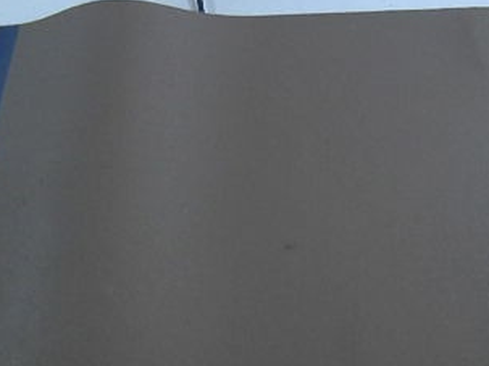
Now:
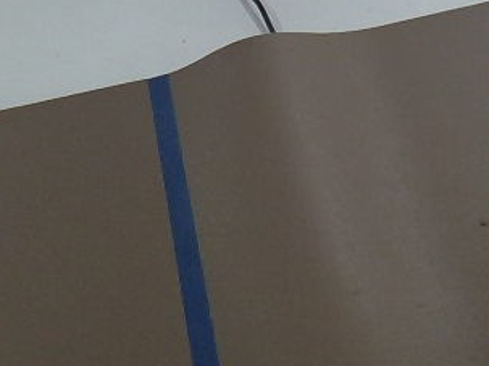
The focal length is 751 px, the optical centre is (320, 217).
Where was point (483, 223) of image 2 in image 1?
[289, 246]
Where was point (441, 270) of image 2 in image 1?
[223, 288]
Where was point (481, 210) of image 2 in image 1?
[292, 232]
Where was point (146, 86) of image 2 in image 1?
out of view
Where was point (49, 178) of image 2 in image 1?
out of view
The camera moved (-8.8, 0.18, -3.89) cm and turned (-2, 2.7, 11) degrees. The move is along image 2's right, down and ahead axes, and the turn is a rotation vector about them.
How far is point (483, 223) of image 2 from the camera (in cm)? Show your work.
In image 1: (289, 246)
Lens distortion: small
Without the rotation = (289, 246) rotated by (2, -2.7, -11) degrees = (257, 229)
Disparity in x = 257 − 483 = -226 px
Pixels from centre = 257 − 320 = -63 px
Depth = (focal length × move right − pixels from centre × move ahead) / disparity = (751 × (-8.8) − (-63) × (-3.89)) / (-226) = (-6608.8 − 245.07) / (-226) = -6853.87 / (-226) = 30.3 cm
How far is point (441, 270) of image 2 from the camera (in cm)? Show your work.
In image 1: (223, 288)
Lens distortion: small
Without the rotation = (223, 288) rotated by (2, -2.7, -11) degrees = (200, 283)
Disparity in x = 200 − 441 = -241 px
Pixels from centre = 200 − 320 = -120 px
Depth = (focal length × move right − pixels from centre × move ahead) / disparity = (751 × (-8.8) − (-120) × (-3.89)) / (-241) = (-6608.8 − 466.8) / (-241) = -7075.6 / (-241) = 29.4 cm
